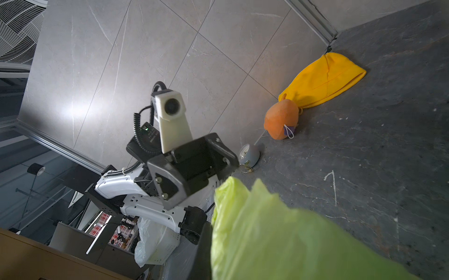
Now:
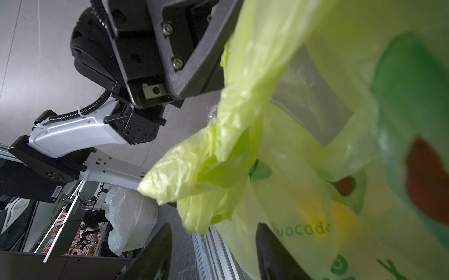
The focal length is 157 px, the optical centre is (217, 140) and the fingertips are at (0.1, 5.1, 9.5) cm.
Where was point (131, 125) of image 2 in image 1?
[149, 186]
